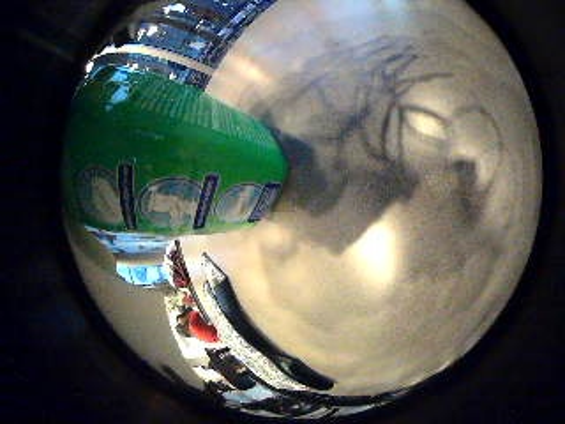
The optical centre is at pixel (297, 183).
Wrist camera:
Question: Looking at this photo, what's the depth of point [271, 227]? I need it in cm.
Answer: Roughly 9.7 cm

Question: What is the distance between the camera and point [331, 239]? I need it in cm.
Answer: Roughly 7.0 cm

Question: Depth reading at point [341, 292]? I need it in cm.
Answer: Roughly 6.2 cm

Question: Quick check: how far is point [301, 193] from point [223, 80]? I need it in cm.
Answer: Roughly 29.0 cm

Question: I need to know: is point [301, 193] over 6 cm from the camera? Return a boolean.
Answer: True

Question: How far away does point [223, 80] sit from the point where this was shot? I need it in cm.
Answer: Roughly 20.8 cm

